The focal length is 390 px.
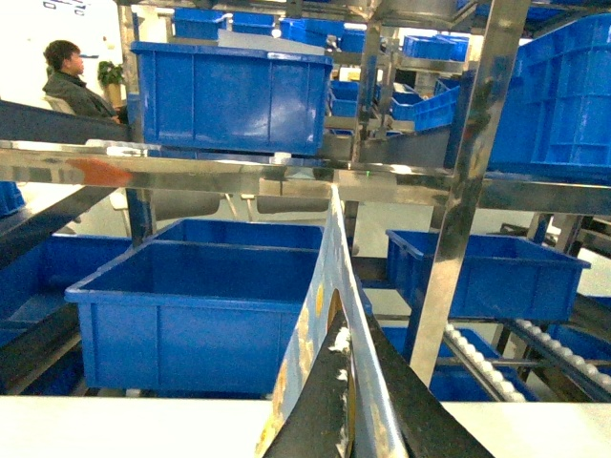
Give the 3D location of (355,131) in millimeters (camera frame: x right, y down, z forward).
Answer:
(111, -293, 1053)

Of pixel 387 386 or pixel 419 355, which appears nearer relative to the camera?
pixel 387 386

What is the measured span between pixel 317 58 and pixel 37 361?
0.74 meters

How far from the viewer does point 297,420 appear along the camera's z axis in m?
0.06

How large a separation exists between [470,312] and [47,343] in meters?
0.96

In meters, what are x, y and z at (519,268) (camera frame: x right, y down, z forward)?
(0.525, 0.079, 0.981)

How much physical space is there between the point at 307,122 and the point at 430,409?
2.217 ft

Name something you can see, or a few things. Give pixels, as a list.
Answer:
- dark jacket (72, 86)

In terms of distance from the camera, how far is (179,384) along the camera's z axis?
61.7 centimetres

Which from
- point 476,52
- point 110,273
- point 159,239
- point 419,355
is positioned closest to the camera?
point 476,52

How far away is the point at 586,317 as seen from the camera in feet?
3.45

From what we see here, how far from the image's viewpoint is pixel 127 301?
1.881 ft

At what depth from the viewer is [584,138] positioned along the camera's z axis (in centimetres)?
43.9

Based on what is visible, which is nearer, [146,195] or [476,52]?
[476,52]

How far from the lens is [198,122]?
0.68 m

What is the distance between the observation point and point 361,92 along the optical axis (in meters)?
1.03

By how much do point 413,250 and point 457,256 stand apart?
521mm

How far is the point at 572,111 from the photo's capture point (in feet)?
1.45
